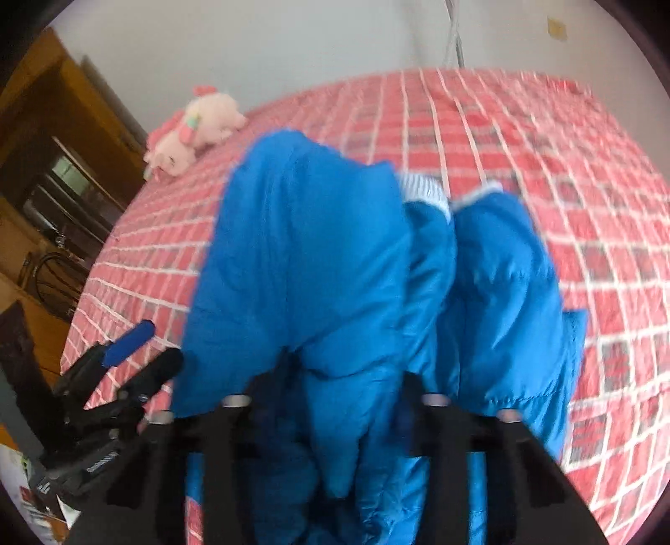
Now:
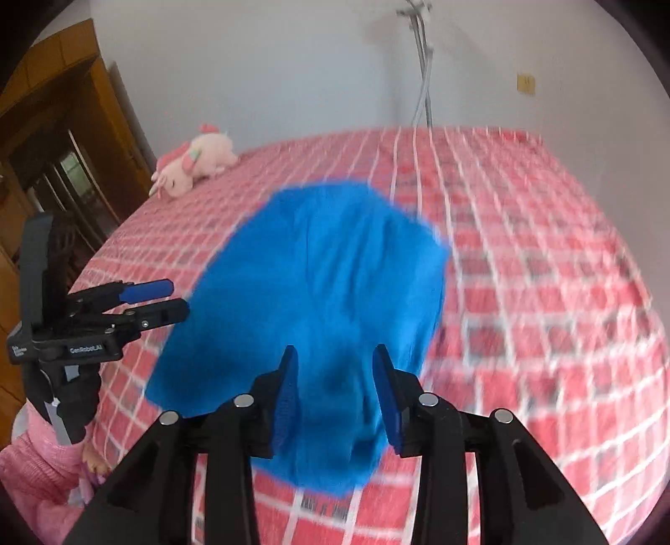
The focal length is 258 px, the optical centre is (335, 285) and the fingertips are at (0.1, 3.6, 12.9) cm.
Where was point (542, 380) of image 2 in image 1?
[650, 405]
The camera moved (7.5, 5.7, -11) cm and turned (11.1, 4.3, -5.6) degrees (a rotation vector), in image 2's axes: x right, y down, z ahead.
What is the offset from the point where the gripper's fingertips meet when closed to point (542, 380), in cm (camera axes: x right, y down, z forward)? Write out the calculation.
In image 1: (650, 405)
Lens distortion: too large to triangulate
Depth by eye ≈ 17.1 cm
Right of the camera ≈ 19.4 cm
Down from the camera ≈ 8.9 cm
Offset = (right, down, depth) - fingertips = (19.4, 8.9, 17.1) - (0.1, 3.6, 12.9) = (19.3, 5.3, 4.2) cm
If I closed now, would that point be between the fingertips? no
